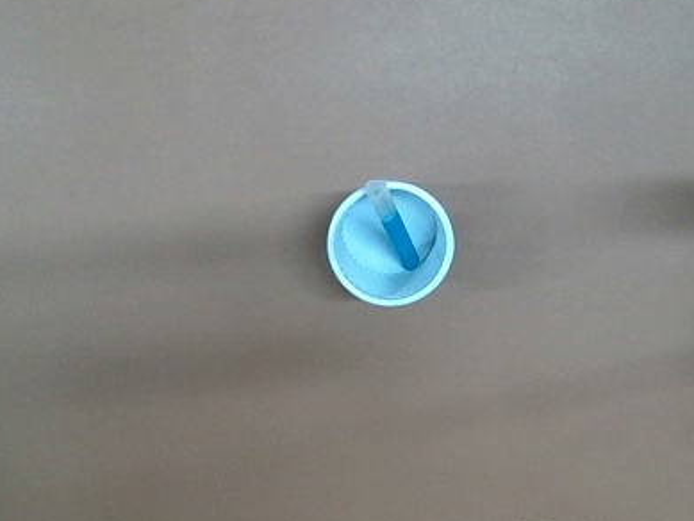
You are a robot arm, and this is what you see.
From the viewpoint of this photo, the spot at (693, 318) is 0.592 meters away.
The blue cup at (343, 270) is at a depth of 0.520 meters.
From the viewpoint of this photo, the spot at (587, 79) is 0.558 meters away.
The spot at (159, 279) has a depth from the camera of 0.606 meters.
Looking through the camera, the spot at (0, 223) is about 0.602 meters away.
From where the picture was taken, the spot at (332, 115) is about 0.573 meters away.
The distance between the lens and the spot at (361, 2) is 0.555 meters.
The photo places the spot at (643, 504) at a depth of 0.627 meters.
